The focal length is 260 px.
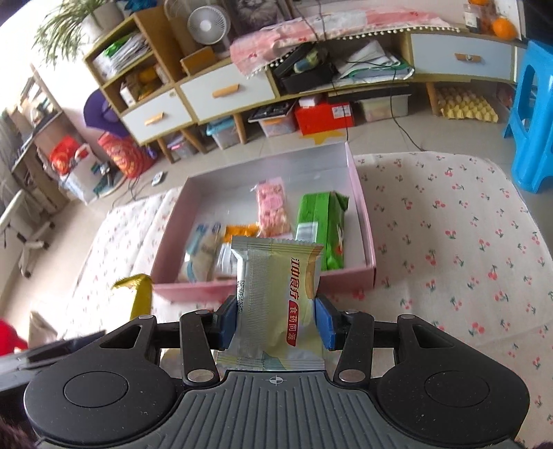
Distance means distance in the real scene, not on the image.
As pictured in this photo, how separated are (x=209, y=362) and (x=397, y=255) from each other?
0.787 feet

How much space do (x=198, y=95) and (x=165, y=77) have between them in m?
0.267

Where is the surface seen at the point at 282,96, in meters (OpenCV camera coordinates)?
(0.019, -0.551, 0.900)

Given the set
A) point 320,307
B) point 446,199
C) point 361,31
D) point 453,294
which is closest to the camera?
point 320,307

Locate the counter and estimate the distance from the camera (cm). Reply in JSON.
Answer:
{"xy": [467, 214], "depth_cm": 24.7}

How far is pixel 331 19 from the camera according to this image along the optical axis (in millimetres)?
649

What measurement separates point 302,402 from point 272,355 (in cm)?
7.1

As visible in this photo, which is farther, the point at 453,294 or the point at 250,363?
the point at 453,294

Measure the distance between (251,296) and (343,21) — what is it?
3.176ft

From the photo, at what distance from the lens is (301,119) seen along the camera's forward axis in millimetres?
967

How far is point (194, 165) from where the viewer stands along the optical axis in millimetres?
1188

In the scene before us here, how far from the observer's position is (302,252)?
0.134m

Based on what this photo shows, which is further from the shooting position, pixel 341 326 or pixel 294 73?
pixel 294 73

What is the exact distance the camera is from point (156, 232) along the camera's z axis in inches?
15.93

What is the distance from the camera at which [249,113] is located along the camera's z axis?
1.038 metres

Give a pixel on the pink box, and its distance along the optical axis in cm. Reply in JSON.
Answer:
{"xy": [366, 221], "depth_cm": 23.8}

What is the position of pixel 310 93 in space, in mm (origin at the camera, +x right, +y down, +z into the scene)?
(125, -551, 867)

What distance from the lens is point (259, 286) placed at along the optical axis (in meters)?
0.129

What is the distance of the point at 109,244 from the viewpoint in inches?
17.48
